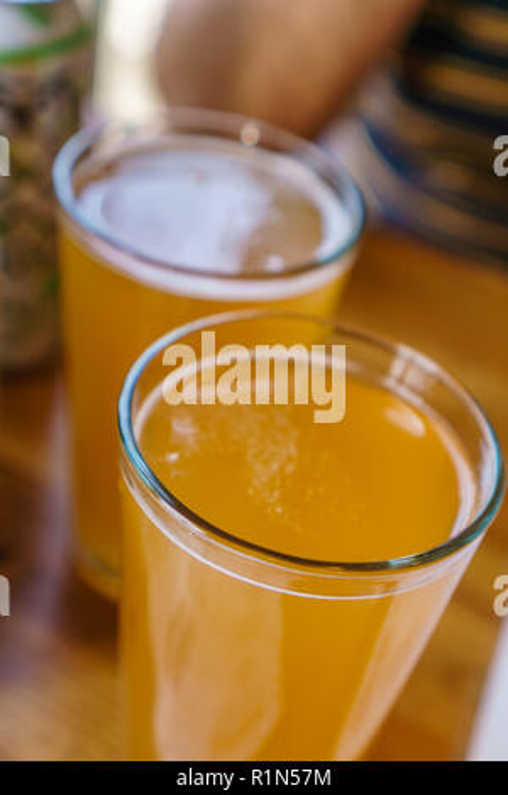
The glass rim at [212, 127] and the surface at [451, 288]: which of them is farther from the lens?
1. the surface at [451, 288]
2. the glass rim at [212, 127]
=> 1
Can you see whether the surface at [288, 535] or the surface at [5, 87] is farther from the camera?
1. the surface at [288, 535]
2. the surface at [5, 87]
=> 2
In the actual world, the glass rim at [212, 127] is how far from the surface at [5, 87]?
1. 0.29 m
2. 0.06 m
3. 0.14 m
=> 2
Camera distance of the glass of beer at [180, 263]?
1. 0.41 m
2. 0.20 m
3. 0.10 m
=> 1
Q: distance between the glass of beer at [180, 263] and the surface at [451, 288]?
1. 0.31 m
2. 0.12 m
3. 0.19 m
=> 3
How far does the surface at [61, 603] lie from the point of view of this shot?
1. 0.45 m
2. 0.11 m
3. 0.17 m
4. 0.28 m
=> 1
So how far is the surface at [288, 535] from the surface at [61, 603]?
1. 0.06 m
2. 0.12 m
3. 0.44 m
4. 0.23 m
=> 2
